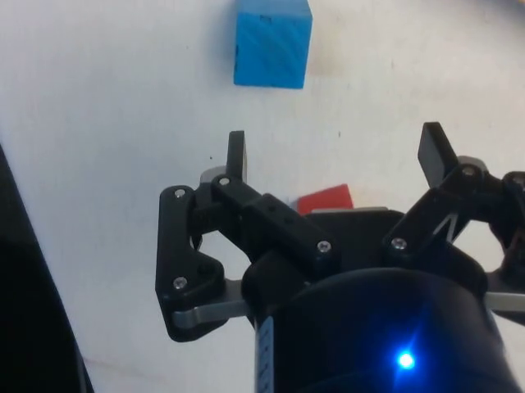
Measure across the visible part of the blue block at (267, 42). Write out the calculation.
Physical span ≈ 4.6 cm
Edges: (236, 41), (308, 44)
Span in the image = √((308 - 236)² + (44 - 41)²) = 72 px
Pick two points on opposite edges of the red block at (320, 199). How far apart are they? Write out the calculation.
Physical span ≈ 4.9 cm
Edges: (298, 203), (350, 195)
Span in the image = √((350 - 298)² + (203 - 195)²) = 53 px
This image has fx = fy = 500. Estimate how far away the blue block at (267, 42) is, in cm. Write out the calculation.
Depth = focal length × physical span / span in the image = 500 × 4.6 / 72 = 31.9 cm
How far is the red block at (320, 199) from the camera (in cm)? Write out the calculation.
Depth = focal length × physical span / span in the image = 500 × 4.9 / 53 = 46.2 cm
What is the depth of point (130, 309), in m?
0.558
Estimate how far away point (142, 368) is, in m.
0.625
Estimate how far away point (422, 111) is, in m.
0.416
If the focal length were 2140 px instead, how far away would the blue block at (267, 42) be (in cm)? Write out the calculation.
Depth = focal length × physical span / span in the image = 2140 × 4.6 / 72 = 136.7 cm
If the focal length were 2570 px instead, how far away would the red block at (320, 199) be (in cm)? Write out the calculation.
Depth = focal length × physical span / span in the image = 2570 × 4.9 / 53 = 237.6 cm
